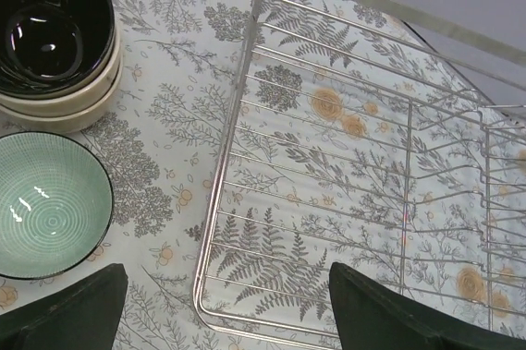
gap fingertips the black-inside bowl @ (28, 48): 265 mm
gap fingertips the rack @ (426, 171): 372 mm
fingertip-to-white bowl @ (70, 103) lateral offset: Left 116 mm
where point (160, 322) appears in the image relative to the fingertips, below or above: Below
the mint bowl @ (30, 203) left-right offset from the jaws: Left 166 mm
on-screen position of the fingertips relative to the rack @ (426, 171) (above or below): Below
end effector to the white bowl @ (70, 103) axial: 155 mm
